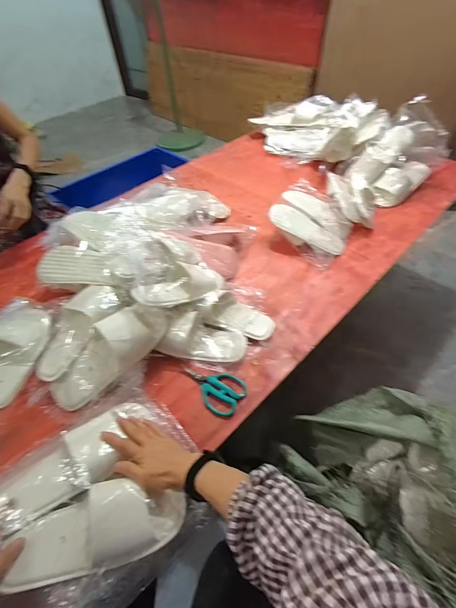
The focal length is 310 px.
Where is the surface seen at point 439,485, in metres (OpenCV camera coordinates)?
(0.393, 0.337, 0.570)

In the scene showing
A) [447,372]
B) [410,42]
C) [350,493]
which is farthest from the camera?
[410,42]

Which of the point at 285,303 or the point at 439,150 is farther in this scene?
the point at 439,150

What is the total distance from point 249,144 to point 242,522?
53.98 inches

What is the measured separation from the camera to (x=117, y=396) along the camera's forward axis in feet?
2.011

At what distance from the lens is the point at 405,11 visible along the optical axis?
5.057ft

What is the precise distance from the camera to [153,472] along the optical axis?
0.497 metres

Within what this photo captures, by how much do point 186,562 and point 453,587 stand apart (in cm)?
42.8

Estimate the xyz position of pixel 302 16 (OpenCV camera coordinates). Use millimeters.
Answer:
(489, -1891, 2020)

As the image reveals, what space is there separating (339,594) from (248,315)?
543 mm

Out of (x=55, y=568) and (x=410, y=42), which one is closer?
(x=55, y=568)

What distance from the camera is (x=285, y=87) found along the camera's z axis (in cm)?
203.6

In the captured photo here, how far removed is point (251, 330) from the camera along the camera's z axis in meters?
0.708

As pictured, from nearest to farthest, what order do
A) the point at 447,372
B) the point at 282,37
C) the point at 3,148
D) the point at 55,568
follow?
the point at 55,568
the point at 3,148
the point at 447,372
the point at 282,37

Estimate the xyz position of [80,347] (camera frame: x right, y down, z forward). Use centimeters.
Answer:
(-30.5, 9.0, 63.4)

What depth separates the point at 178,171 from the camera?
117.5cm

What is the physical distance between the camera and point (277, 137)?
127.1 cm

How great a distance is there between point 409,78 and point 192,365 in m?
2.070

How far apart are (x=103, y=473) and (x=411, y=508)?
585 mm

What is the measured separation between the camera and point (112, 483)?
0.476 m

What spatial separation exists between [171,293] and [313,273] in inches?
15.71

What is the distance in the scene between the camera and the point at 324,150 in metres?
1.112

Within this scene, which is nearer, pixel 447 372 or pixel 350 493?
pixel 350 493
